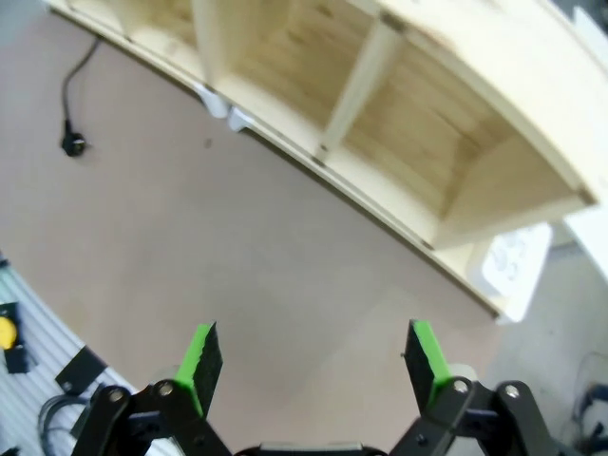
How far away does pixel (383, 216) sit from the point where this was shot?
1. 18.3 in 2. 85.2 in 3. 8.5 in 4. 39.5 in
Answer:
1
In this picture, how far from the camera is pixel (253, 79)?
1. 38.9 in 2. 26.3 in 3. 17.8 in
Answer:
3
If I'm looking through this camera, how far away is pixel (119, 279)?
1. 31.9 in 2. 17.4 in
Answer:
2
Find the depth of pixel (334, 221).
1. 36.0 in 2. 64.9 in 3. 19.9 in
Answer:
3
Give me the depth of pixel (350, 266).
1. 19.7 in 2. 12.3 in
Answer:
1
So how far is pixel (338, 406) from pixel (253, 79)?
1. 9.7 in 2. 38.1 in 3. 19.2 in
Answer:
3
Could you tell me how far apart pixel (49, 412) and pixel (334, 221) really are?
1. 38.4 in 2. 26.0 in
Answer:
2
Give me the range from the camera to pixel (338, 406).
1. 12.1 in 2. 18.2 in
Answer:
2
